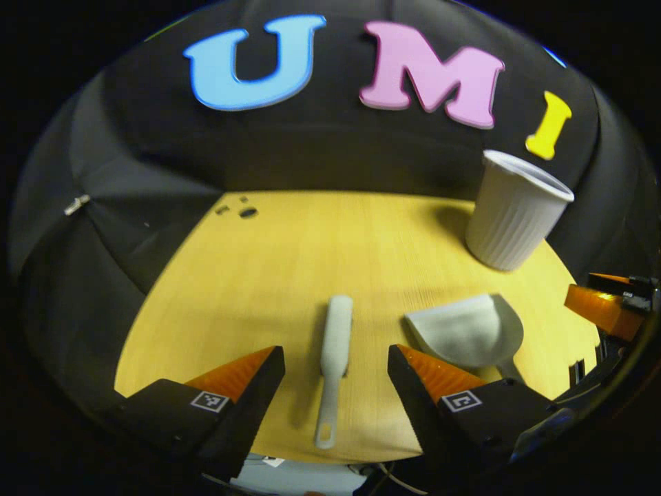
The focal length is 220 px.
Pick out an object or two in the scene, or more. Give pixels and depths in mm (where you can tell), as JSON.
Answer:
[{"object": "garbage bin", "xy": [516, 210], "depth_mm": 300}, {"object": "small grey broom", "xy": [334, 358]}, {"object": "grey dustpan", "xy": [467, 331]}, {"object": "wooden desktop", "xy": [281, 262], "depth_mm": 443}]

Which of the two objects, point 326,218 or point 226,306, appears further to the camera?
point 326,218

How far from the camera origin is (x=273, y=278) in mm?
408

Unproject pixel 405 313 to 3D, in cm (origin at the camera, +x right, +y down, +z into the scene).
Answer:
(12.8, 12.5, 34.3)

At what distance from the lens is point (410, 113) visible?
0.41 metres

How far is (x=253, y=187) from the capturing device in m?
0.63

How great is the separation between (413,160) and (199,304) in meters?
0.64

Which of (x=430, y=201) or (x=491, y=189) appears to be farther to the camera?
(x=430, y=201)

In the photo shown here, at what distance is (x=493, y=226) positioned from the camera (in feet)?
1.20

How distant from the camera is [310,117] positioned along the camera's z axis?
1.455 ft

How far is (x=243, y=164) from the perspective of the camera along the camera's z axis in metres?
0.56

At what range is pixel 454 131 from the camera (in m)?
0.43

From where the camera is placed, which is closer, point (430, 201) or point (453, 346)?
point (453, 346)

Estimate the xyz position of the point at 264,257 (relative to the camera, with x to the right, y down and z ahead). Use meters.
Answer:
(-0.142, 0.022, 0.455)

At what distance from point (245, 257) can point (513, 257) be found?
1.951 feet

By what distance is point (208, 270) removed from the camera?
424 mm

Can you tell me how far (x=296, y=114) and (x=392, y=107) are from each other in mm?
230

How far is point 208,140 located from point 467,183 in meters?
0.78
